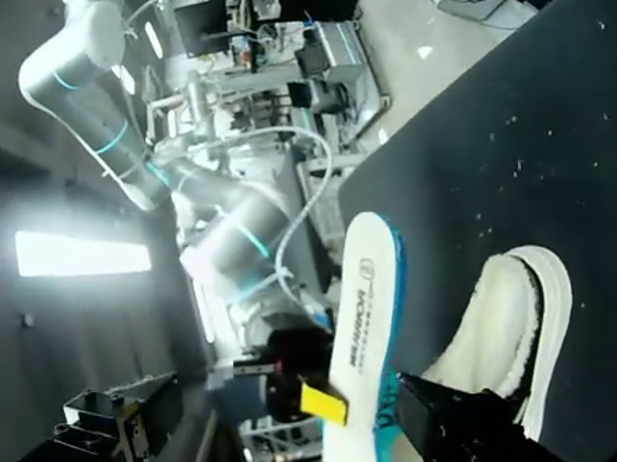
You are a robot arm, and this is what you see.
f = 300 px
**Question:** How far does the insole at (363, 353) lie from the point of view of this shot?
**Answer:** 0.162 m

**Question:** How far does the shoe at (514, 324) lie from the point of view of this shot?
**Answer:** 0.204 m

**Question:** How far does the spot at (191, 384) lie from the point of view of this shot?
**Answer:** 4.749 m

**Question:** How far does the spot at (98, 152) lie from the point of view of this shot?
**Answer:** 0.474 m

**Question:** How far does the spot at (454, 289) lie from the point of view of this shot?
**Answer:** 0.319 m

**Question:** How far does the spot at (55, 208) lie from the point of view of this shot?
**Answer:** 2.148 m

